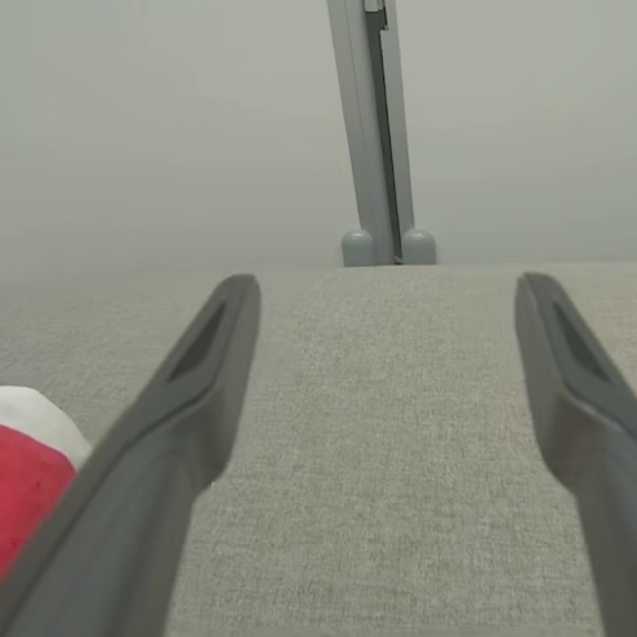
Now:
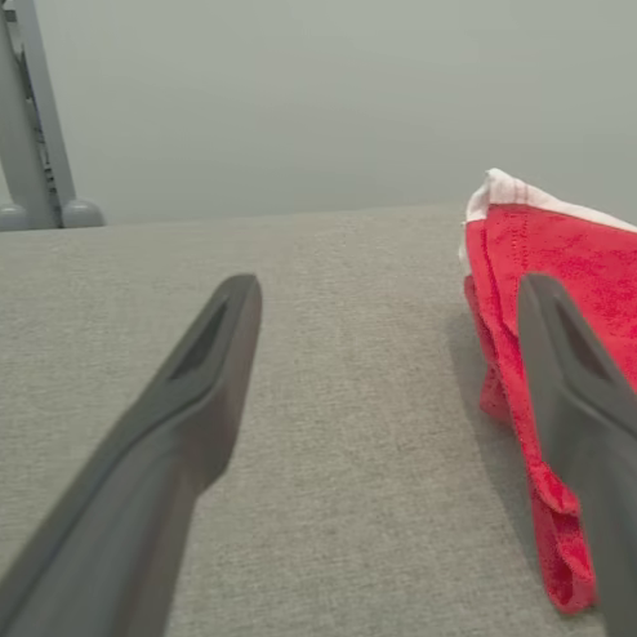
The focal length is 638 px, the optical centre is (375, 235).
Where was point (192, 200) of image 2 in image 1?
[520, 232]
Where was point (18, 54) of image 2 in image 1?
[381, 97]
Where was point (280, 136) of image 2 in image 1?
[616, 171]
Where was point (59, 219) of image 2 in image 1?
[398, 245]
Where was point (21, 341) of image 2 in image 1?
[484, 380]
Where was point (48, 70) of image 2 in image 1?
[404, 111]
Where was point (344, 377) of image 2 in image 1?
out of view
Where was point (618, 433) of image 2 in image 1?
on the gripper
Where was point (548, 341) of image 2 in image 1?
on the gripper
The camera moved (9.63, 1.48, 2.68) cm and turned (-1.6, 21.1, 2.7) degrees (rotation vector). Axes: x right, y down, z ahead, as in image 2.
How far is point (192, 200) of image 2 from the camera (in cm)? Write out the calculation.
Same point in image 1: (520, 232)
Lens distortion: small
With the camera's turn undone = (520, 232) rotated by (1.6, -21.1, -2.7) degrees = (281, 213)
Shift in x = 281 − 192 = 89 px
Pixels from centre = 281 − 375 = -94 px
Depth = (focal length × move right − pixels from centre × move ahead) / shift = (638 × 9.63 − (-94) × 2.68) / 89 = (6143.94 − (-251.92)) / 89 = 6395.86 / 89 = 71.9 cm
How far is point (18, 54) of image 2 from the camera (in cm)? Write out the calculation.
Same point in image 1: (381, 97)
Lens distortion: small
With the camera's turn undone = (381, 97) rotated by (1.6, -21.1, -2.7) degrees = (127, 73)
Shift in x = 127 − 18 = 109 px
Pixels from centre = 127 − 375 = -248 px
Depth = (focal length × move right − pixels from centre × move ahead) / shift = (638 × 9.63 − (-248) × 2.68) / 109 = (6143.94 − (-664.64)) / 109 = 6808.58 / 109 = 62.5 cm
